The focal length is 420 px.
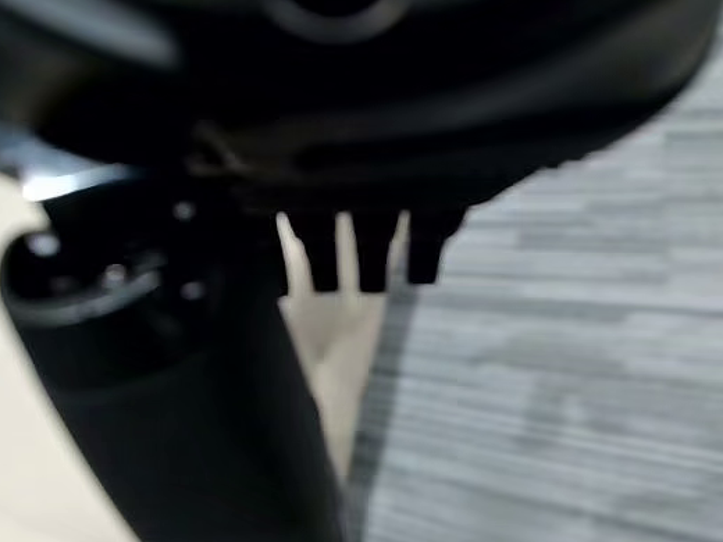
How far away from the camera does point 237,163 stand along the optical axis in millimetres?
62

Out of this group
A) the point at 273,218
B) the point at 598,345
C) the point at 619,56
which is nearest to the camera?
the point at 619,56

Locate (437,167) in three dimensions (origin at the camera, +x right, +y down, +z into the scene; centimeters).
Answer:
(1.2, -1.6, 6.6)

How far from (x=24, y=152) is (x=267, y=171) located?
3.4cm

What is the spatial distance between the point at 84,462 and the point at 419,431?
1.969ft

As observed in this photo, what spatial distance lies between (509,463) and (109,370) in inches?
23.92

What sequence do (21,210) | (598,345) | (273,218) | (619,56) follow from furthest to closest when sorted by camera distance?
(598,345)
(21,210)
(273,218)
(619,56)

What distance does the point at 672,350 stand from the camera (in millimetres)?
563

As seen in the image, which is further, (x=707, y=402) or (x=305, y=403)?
(x=707, y=402)

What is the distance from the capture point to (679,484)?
1.618 feet

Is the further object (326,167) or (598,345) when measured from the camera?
(598,345)

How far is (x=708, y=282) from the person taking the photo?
1.926 feet

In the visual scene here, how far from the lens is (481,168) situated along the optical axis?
0.068m

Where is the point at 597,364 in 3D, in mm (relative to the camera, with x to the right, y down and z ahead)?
(334, 133, 586)

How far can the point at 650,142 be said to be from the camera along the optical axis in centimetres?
72.2

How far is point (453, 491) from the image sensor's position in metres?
0.571

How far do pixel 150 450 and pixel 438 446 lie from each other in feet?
1.954

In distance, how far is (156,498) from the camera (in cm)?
8.0

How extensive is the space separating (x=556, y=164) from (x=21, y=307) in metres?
0.085

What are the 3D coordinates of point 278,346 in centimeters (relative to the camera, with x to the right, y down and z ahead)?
(-1.7, 1.6, 8.6)

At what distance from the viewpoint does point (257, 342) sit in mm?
80

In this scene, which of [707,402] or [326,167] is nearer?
[326,167]

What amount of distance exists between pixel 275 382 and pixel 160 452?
23 millimetres
